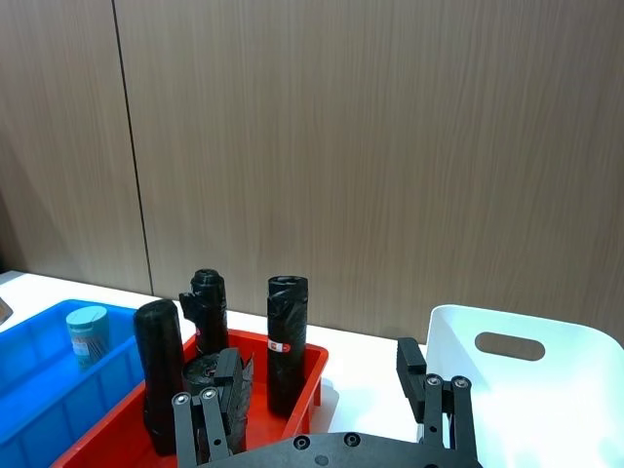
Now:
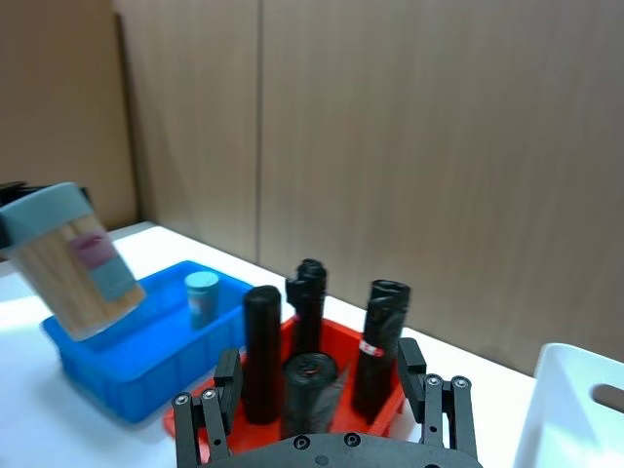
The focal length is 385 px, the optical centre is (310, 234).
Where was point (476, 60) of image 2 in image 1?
[333, 65]
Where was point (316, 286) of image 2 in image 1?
[214, 294]
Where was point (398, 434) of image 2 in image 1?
[320, 426]
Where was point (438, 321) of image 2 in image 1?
[341, 313]
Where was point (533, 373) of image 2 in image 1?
[426, 340]
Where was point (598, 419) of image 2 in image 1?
[485, 366]
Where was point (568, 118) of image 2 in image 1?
[416, 109]
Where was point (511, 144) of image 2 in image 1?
[375, 137]
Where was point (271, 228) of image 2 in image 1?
[162, 252]
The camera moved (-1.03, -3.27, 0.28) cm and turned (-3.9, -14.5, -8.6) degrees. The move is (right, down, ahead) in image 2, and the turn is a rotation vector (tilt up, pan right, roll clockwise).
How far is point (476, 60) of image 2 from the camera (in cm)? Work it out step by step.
In image 1: (333, 65)
Lens distortion: small
With the camera's turn undone = (333, 65) rotated by (3.9, 14.5, 8.6) degrees = (467, 35)
Disparity in y = 35 - 60 = -25 px
Pixels from centre = 35 - 234 = -199 px
Depth = (focal length × move down - pixels from centre × move ahead) / disparity = (385 × (-3.27) - (-199) × 0.28) / (-25) = (-1258.95 - (-55.72)) / (-25) = -1203.23 / (-25) = 48.1 cm
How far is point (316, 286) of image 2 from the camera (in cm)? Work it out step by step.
In image 1: (214, 294)
Lens distortion: small
With the camera's turn undone = (214, 294) rotated by (3.9, 14.5, 8.6) degrees = (308, 259)
Disparity in y = 259 - 286 = -27 px
Pixels from centre = 259 - 234 = 25 px
Depth = (focal length × move down - pixels from centre × move ahead) / disparity = (385 × (-3.27) - 25 × 0.28) / (-27) = (-1258.95 - 7) / (-27) = -1265.95 / (-27) = 46.9 cm
